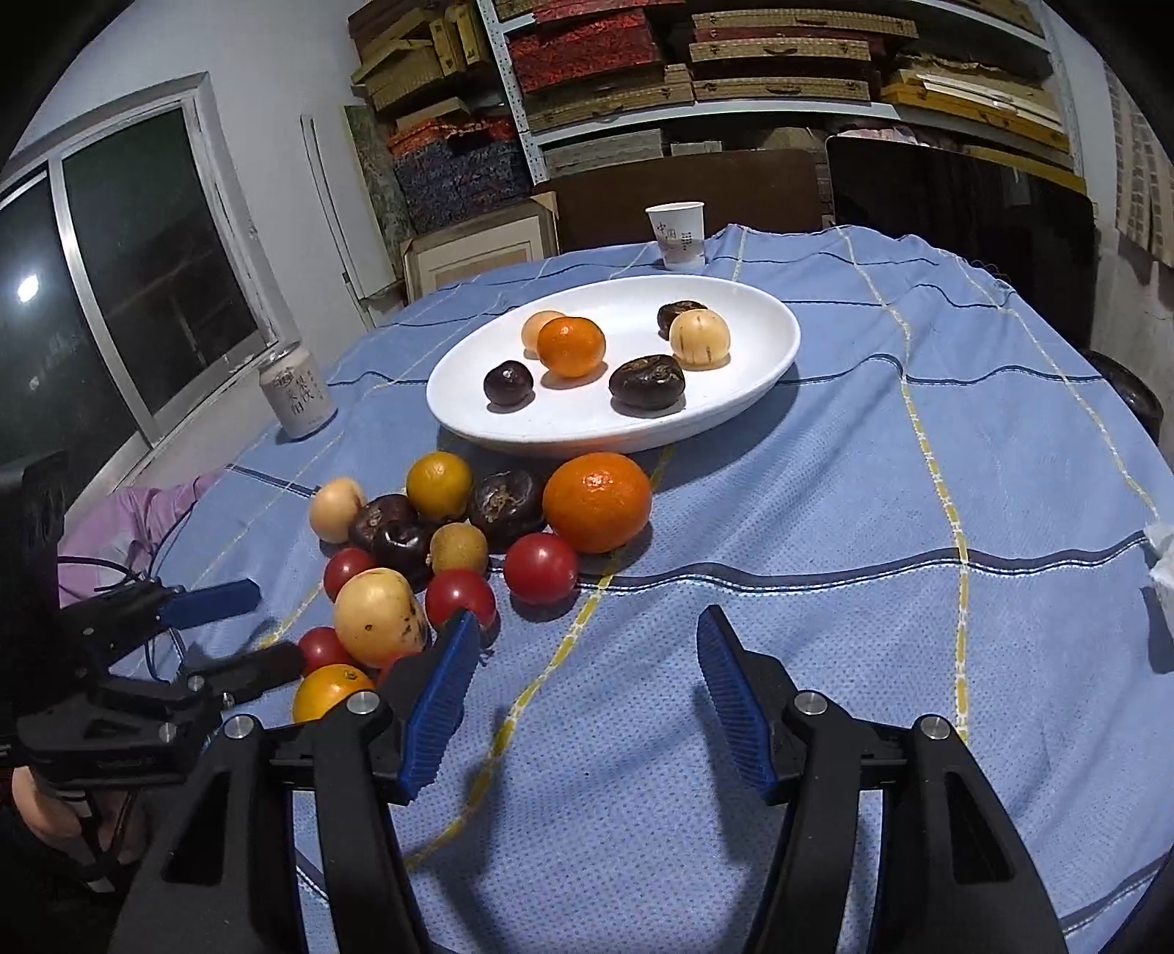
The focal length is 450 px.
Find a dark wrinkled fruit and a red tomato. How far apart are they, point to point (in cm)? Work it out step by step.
Dark wrinkled fruit: at (650, 382), depth ≈ 24.4 cm
Red tomato: at (540, 568), depth ≈ 17.1 cm
Gap in the image plane ≈ 10.5 cm
Depth gap = 24.4 − 17.1 = 7.3 cm
Straight-line distance = √(gap in the image plane² + depth gap²) = √(10.5² + 7.3²) = 12.8 cm
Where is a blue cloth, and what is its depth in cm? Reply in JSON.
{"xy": [617, 829], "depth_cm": 10.8}
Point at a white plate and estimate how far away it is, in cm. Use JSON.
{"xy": [454, 392], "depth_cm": 30.3}
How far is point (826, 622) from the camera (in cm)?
14.3
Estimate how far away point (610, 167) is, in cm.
112.4
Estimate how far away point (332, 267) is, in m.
1.26
